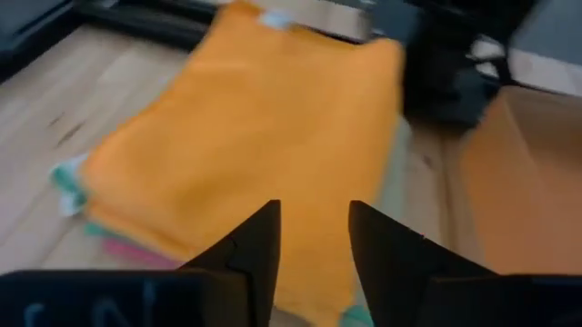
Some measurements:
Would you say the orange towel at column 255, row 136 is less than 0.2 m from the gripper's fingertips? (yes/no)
Yes.

